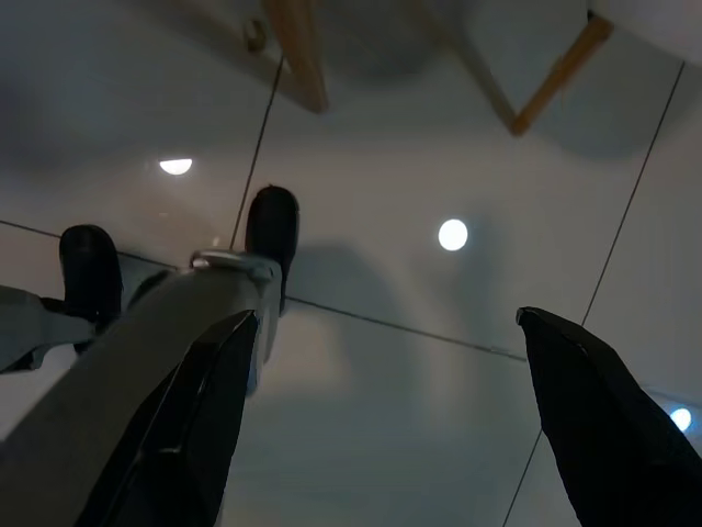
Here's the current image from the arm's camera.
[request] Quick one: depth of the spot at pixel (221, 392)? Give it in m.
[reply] 0.086
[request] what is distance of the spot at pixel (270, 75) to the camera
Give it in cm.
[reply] 62.0
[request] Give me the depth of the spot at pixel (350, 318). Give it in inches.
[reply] 26.0
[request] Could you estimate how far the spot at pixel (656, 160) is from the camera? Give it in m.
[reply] 0.651
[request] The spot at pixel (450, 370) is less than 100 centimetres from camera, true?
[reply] Yes
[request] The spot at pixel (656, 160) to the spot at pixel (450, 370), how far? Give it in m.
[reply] 0.435
